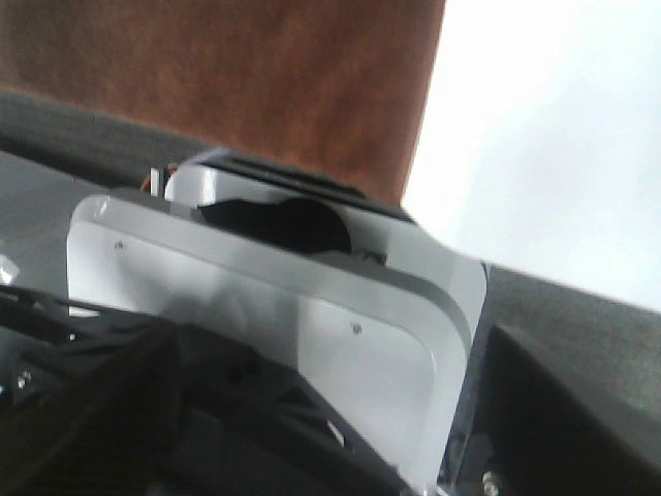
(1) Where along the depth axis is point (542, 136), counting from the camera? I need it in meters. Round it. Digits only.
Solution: 0.23
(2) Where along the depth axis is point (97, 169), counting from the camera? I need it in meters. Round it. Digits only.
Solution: 1.25
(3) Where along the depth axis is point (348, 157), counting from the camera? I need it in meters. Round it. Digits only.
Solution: 0.26
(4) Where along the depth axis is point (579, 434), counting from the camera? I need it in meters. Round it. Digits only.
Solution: 0.08
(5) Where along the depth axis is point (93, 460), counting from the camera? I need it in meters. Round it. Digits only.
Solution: 0.08
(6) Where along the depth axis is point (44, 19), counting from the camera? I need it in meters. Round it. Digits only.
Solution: 0.30
